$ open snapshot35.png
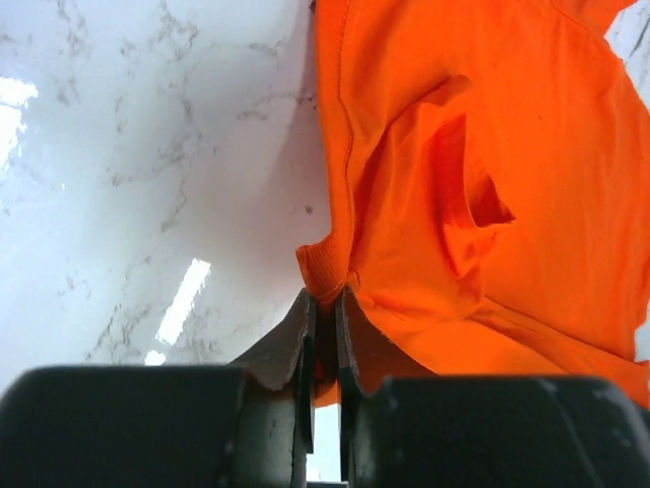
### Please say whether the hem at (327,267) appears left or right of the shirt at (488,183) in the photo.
left

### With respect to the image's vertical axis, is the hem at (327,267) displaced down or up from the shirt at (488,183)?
down

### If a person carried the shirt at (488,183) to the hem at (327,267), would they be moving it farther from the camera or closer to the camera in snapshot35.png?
closer

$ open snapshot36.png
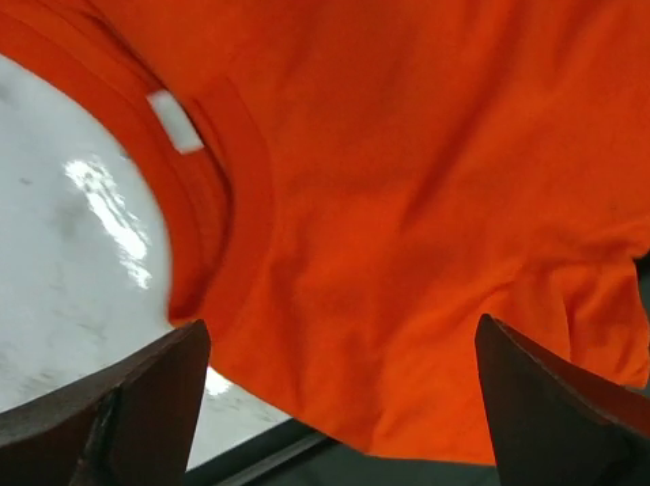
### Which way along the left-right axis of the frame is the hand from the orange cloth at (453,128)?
left

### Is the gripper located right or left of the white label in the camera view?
right

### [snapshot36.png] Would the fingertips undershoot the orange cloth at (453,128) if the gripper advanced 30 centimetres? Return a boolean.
false

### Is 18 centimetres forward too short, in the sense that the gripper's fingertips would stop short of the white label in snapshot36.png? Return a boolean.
false

